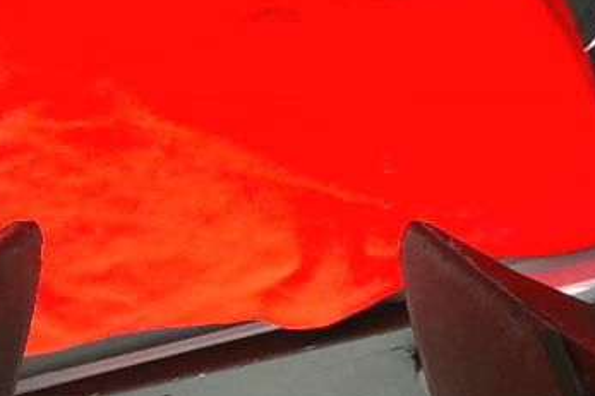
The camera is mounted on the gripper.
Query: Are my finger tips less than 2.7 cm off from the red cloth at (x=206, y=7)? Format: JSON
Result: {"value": false}
